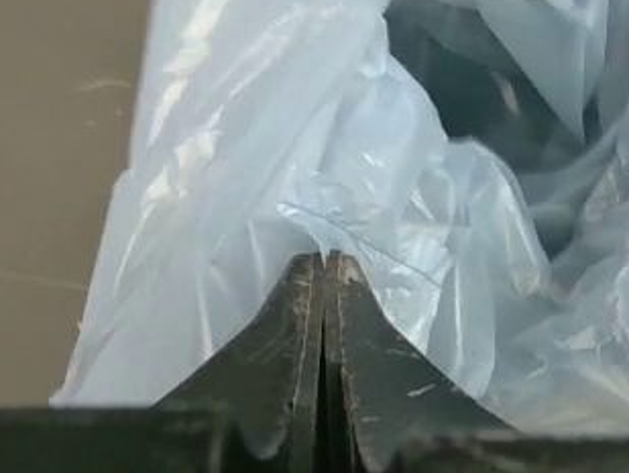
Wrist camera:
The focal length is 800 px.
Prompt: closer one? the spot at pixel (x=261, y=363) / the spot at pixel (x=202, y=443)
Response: The spot at pixel (x=202, y=443)

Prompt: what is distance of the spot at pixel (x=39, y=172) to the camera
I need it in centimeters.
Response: 54.5 centimetres

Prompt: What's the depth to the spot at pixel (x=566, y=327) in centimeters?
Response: 23.7 centimetres

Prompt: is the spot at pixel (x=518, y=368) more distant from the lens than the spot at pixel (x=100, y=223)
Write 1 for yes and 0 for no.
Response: 0

